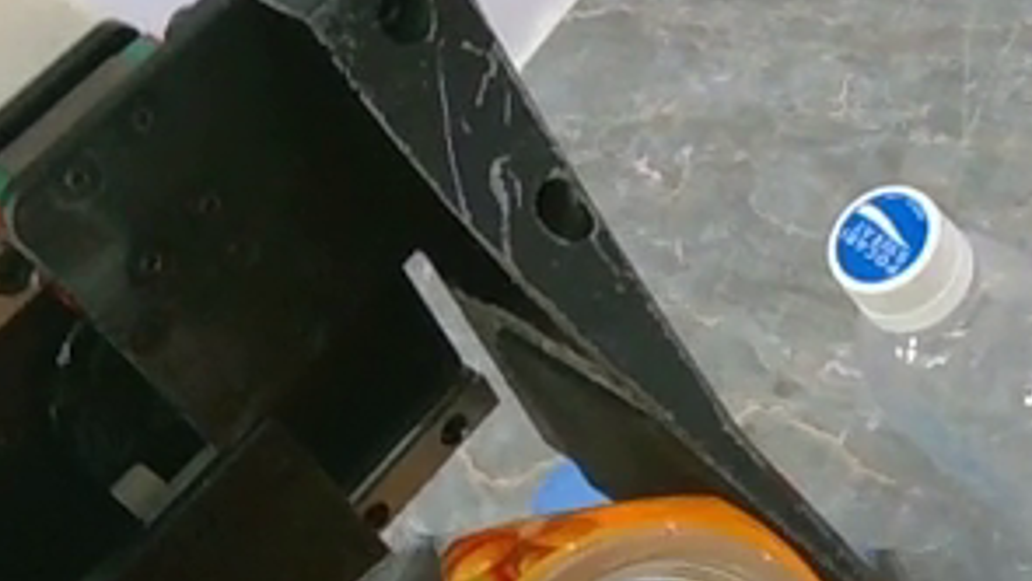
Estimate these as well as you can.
Which lateral direction should the white cap seen at (900, 257) be displaced in so that it is horizontally centred in the frame, the camera remaining stationary? Answer: Left.
Is the gripper opening of 5.1 cm too narrow to fit around the white cap seen at (900, 257)? True or false? Answer: False.
